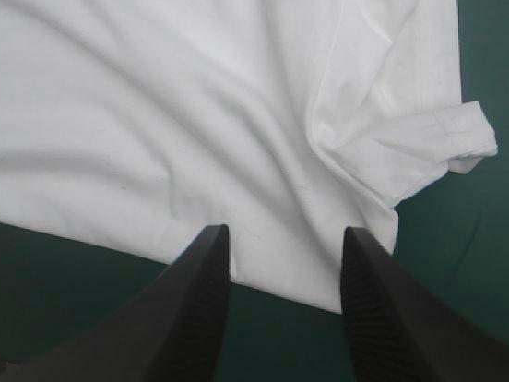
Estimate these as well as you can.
**Am I, at my fingertips, closer than 11 centimeters to the T-shirt @ (171, 96)? Reply YES or NO.**
NO.

